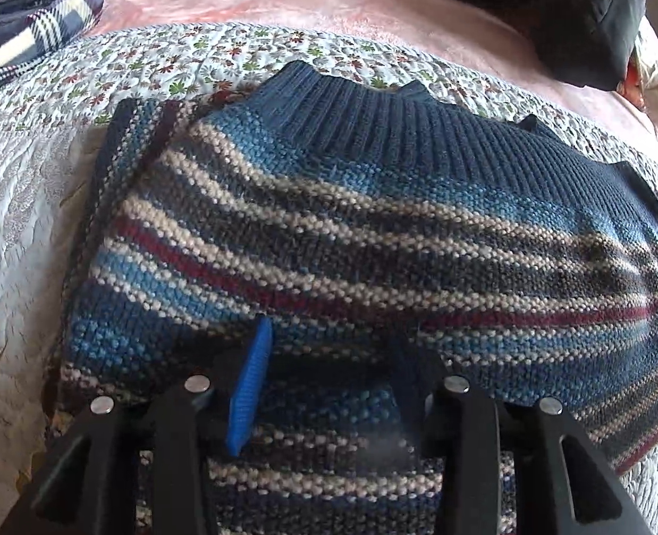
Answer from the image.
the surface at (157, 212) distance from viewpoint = 11.3cm
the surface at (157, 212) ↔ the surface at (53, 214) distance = 10.3cm
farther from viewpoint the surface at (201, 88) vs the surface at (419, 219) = The surface at (201, 88)
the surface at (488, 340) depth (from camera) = 11.9cm
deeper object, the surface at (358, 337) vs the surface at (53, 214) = The surface at (53, 214)
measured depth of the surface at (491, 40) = 36.0cm
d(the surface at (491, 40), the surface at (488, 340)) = 47.6cm
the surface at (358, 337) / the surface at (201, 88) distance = 19.7cm
